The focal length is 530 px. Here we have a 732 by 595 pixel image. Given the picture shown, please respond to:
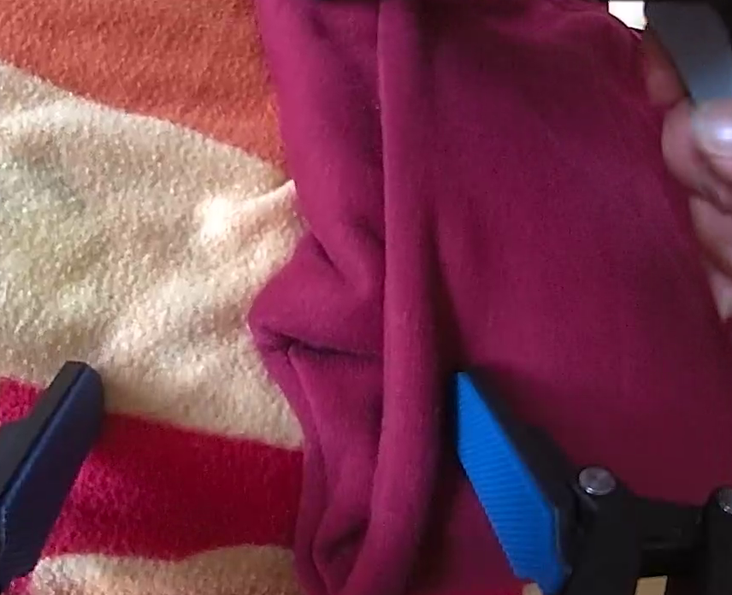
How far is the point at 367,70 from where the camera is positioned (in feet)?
0.454

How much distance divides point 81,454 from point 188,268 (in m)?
0.054

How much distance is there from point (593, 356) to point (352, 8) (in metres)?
0.123

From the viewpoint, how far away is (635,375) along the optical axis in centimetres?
13.8

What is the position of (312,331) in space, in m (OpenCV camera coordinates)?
(-0.012, 0.008, 0.121)

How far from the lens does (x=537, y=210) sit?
140 millimetres

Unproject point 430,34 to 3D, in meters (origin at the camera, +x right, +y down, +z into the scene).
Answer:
(0.022, -0.077, 0.142)

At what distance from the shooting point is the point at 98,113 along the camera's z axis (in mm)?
119

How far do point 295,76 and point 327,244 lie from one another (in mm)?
51

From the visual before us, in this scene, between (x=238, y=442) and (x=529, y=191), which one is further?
(x=529, y=191)

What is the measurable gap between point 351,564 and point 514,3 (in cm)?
18.6

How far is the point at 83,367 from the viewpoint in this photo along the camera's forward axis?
0.099 m

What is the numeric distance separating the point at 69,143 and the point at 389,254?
0.280 feet

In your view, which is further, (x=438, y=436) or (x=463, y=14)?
(x=463, y=14)

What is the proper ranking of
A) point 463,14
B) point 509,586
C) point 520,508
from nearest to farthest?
point 520,508, point 509,586, point 463,14

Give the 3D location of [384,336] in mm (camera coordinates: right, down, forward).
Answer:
(4, 9, 119)

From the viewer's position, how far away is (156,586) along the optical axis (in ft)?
0.324

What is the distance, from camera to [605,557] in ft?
0.215

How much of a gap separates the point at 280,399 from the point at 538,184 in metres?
0.092

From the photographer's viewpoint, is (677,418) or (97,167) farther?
(677,418)

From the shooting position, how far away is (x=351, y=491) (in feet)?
0.381

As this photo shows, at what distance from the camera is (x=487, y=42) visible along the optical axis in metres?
0.152

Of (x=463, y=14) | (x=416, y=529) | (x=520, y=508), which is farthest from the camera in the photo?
(x=463, y=14)
